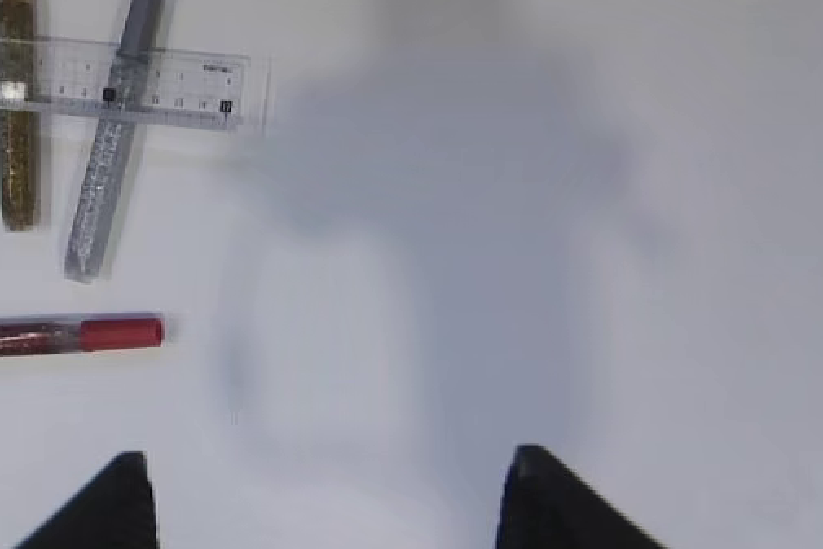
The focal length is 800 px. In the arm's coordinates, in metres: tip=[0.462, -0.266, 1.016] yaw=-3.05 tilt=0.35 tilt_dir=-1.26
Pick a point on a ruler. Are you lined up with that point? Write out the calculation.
Ruler: at (54, 77)
Where the gripper would land: (357, 316)
Gap right in the picture ≈ -0.132 m
Gap up in the picture ≈ 0.104 m
Picture right, in the arm's axes = (cos(yaw), sin(yaw)) = (cos(-3.05), sin(-3.05)) = (-0.996, -0.091)
Picture up, in the arm's axes = (-sin(yaw), cos(yaw)) = (0.091, -0.996)
Move = gap right × picture right + gap up × picture up = -0.132 × (-0.996, -0.091) + 0.104 × (0.091, -0.996) = (0.141, -0.092) m
Goal = tip + move = (0.462, -0.266) + (0.141, -0.092) = (0.603, -0.358) m
Distance to move = √(0.141² + (-0.092)²) = 0.168 m
Lined up (within 0.02 m)? 0.168 ≥ 0.02, so no
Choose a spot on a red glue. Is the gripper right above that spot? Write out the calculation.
Red glue: at (12, 339)
Where the gripper would land: (357, 316)
Gap right in the picture ≈ -0.149 m
Gap up in the picture ≈ -0.009 m
Picture right, in the arm's axes = (cos(yaw), sin(yaw)) = (cos(-3.05), sin(-3.05)) = (-0.996, -0.091)
Picture up, in the arm's axes = (-sin(yaw), cos(yaw)) = (0.091, -0.996)
Move = gap right × picture right + gap up × picture up = -0.149 × (-0.996, -0.091) + (-0.009) × (0.091, -0.996) = (0.148, 0.023) m
Goal = tip + move = (0.462, -0.266) + (0.148, 0.023) = (0.610, -0.243) m
Distance to move = √(0.148² + 0.023²) = 0.150 m
Lined up (within 0.02 m)? 0.150 ≥ 0.02, so no
